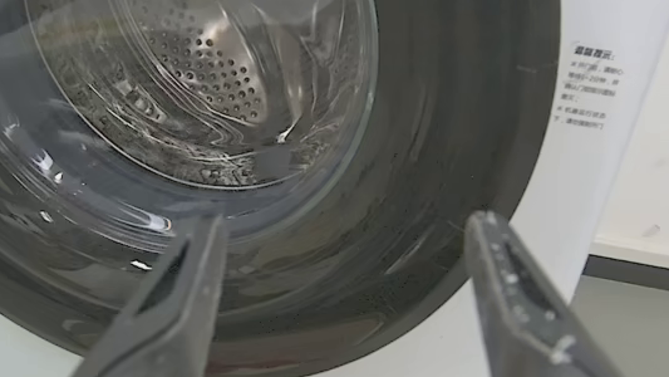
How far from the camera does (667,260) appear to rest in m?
1.005

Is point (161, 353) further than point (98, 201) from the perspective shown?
No

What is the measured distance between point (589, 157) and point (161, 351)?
1.096 feet

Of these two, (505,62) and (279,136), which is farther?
(279,136)

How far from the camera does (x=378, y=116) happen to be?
0.368 metres

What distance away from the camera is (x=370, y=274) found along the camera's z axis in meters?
0.394

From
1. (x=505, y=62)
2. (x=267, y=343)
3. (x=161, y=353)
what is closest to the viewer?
(x=161, y=353)

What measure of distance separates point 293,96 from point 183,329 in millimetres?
355

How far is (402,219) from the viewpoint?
375 mm

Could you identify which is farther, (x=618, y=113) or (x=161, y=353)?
(x=618, y=113)

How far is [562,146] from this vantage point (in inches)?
14.39

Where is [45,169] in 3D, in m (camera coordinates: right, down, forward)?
(-0.214, -0.015, 0.457)

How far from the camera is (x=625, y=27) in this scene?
331mm

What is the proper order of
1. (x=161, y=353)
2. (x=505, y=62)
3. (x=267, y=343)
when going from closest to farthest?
1. (x=161, y=353)
2. (x=505, y=62)
3. (x=267, y=343)

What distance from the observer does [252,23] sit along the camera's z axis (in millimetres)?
422

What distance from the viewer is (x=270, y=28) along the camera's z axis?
0.420m

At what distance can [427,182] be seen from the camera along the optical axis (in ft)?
1.186

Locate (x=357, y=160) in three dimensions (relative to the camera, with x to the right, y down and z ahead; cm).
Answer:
(1.3, -1.8, 38.6)

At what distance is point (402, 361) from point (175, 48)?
0.285 metres

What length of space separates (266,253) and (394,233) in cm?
9.9

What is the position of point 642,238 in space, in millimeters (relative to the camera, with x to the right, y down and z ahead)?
(496, 80, 997)

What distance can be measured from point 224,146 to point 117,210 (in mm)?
93

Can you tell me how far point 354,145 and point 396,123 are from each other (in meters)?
0.035
